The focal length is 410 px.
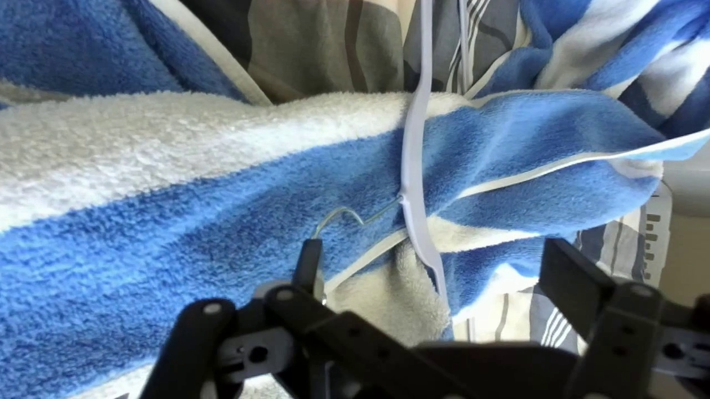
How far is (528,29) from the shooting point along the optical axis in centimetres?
40.6

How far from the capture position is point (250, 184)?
0.159 metres

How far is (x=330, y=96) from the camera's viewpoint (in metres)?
0.192

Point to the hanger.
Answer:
(412, 154)

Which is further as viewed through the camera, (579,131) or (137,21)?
(579,131)

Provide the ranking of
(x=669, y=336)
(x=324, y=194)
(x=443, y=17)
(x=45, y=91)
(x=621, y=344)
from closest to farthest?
(x=621, y=344)
(x=669, y=336)
(x=45, y=91)
(x=324, y=194)
(x=443, y=17)

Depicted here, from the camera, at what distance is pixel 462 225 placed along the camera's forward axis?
0.966 ft

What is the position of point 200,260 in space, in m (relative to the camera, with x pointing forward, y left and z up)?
(0.149, 0.057, -0.021)

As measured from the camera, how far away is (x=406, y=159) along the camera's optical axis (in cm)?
23.3

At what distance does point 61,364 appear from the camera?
13.0cm

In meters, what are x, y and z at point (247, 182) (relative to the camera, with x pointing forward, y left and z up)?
(0.158, 0.043, 0.008)

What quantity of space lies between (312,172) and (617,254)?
2.066ft

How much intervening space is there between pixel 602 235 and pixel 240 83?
1.902ft

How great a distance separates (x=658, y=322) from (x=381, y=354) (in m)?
0.067

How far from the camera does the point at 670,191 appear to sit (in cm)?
123.3

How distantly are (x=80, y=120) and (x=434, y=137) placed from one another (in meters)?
0.200

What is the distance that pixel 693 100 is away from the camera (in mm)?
374

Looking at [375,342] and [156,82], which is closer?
[375,342]
